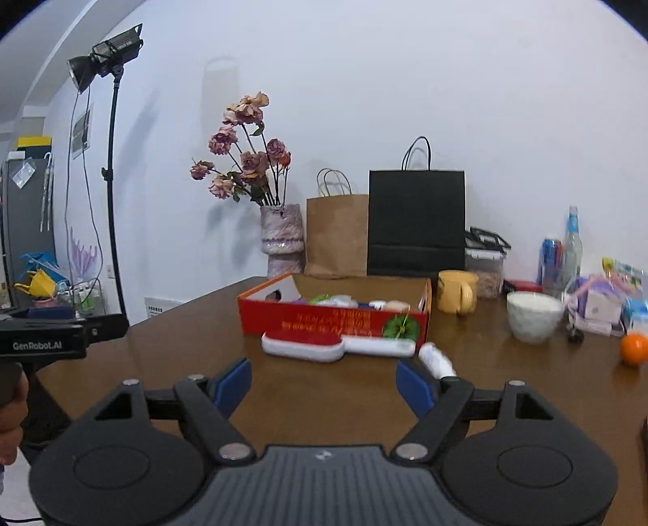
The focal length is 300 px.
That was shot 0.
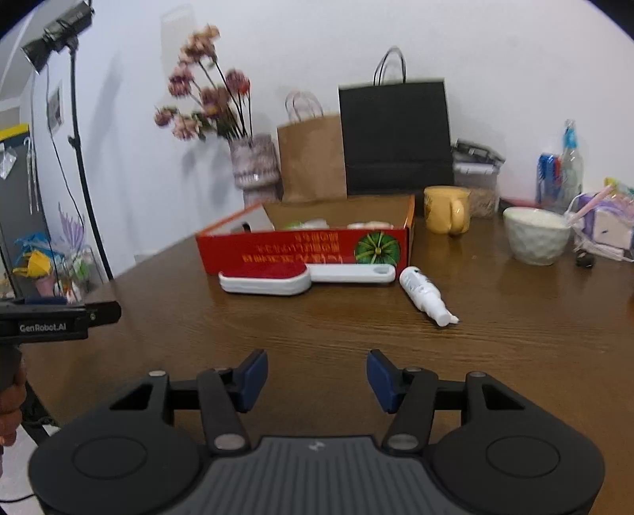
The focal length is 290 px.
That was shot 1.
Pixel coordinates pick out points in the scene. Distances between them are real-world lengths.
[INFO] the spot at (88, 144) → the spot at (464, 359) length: 73.4 inches
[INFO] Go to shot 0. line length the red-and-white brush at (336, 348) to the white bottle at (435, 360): 5.5 inches
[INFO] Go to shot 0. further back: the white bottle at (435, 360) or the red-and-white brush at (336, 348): the red-and-white brush
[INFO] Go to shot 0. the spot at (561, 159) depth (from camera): 23.5 inches
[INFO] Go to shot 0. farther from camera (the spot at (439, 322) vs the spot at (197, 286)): the spot at (197, 286)
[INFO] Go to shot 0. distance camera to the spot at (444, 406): 2.9 inches
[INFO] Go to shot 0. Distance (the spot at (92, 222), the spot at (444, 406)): 83.7 inches
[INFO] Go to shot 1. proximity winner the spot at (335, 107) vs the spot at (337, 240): the spot at (337, 240)
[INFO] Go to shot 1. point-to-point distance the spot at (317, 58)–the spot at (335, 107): 6.5 inches
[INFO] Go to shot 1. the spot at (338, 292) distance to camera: 14.1 inches
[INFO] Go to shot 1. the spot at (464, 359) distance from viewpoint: 8.8 inches
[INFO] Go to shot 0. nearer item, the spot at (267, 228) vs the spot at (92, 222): the spot at (267, 228)
